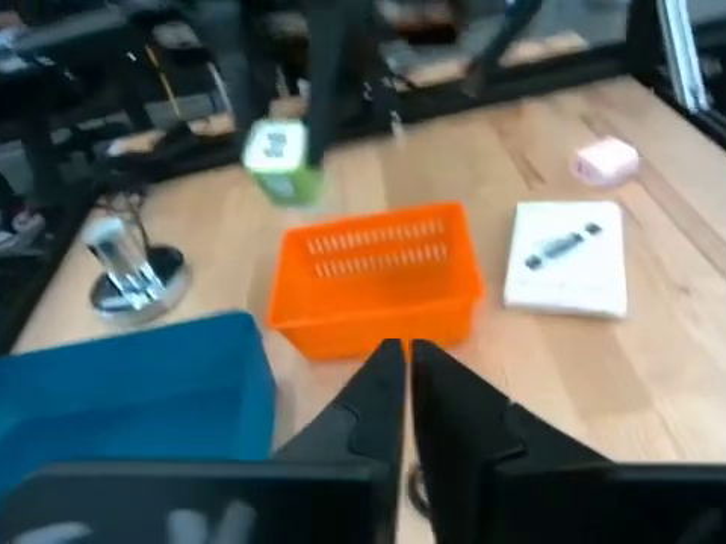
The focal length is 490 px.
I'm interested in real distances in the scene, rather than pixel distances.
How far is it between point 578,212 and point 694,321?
0.129m

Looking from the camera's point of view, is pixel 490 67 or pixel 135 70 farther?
pixel 135 70

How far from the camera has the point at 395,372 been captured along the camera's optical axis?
8.5 cm

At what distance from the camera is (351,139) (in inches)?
25.02

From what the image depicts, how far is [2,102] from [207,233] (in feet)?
7.090

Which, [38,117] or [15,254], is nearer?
[15,254]

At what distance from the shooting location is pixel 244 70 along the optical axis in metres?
0.259

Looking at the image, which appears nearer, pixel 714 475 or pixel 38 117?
pixel 714 475

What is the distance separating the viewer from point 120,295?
46.9 cm

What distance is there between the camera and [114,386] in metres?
0.380

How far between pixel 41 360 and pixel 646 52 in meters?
0.713

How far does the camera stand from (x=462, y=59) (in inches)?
27.65

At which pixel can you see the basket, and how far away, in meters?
[375, 283], 0.429 meters

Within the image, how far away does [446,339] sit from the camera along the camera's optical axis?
362 mm

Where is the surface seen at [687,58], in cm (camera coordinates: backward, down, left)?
(-52.9, -23.3, -35.3)

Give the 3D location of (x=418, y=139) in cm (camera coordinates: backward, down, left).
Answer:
(-60.4, -16.3, -6.8)

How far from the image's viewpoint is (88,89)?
8.424 ft

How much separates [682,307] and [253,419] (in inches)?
12.18
